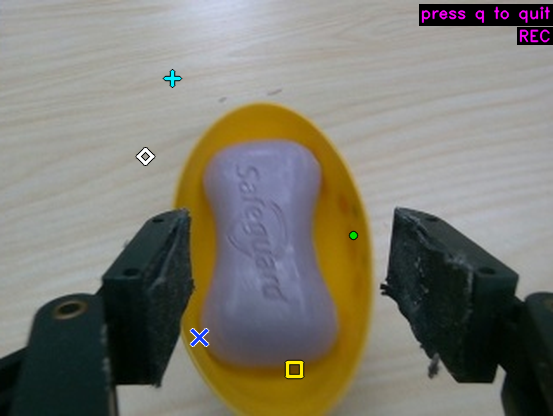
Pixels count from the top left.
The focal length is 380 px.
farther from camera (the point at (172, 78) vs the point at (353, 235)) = the point at (172, 78)
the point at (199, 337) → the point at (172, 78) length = 17.6 centimetres
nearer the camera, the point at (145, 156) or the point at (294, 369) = the point at (294, 369)
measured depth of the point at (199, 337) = 13.7 centimetres
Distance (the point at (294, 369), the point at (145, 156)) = 14.8 centimetres
